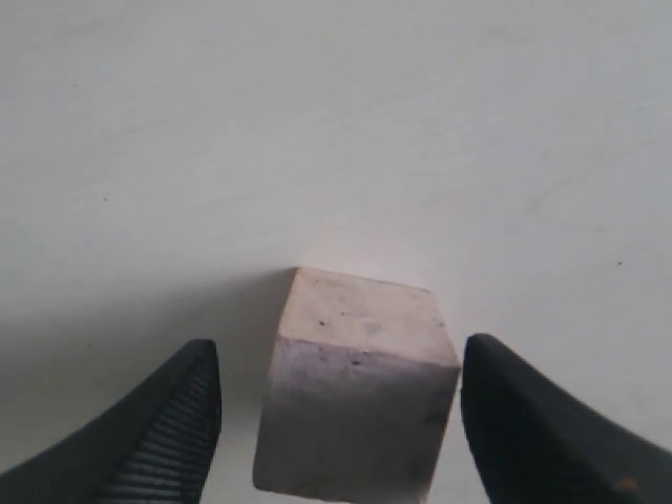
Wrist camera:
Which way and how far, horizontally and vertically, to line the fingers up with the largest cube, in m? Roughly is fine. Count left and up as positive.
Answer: (0.00, 0.01)
